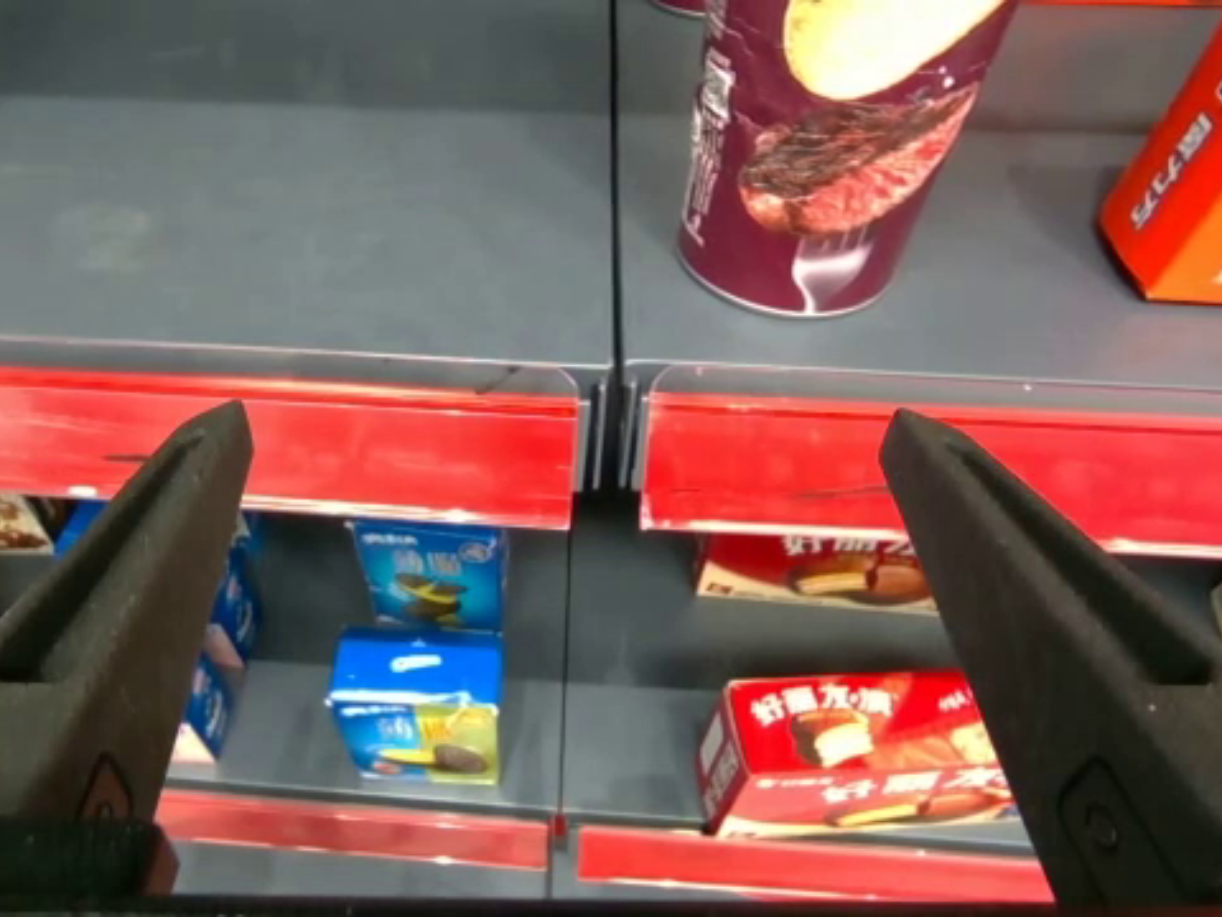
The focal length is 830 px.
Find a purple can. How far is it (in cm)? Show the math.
Pixel: (841, 77)
Edge pixels: (694, 135), (939, 162)
Span in pixels = √((939 − 694)² + (162 − 135)²) = 246 px
Physical span ≈ 6.0 cm
Distance from the camera = focal length × physical span ÷ span in pixels = 830 × 6.0 ÷ 246 = 20.2 cm
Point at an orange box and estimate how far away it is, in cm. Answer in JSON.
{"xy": [1215, 220], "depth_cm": 21.5}
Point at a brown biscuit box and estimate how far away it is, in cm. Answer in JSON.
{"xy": [798, 569], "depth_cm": 61.2}
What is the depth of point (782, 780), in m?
0.463
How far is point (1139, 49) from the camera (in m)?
0.334
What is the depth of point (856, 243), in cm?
21.8
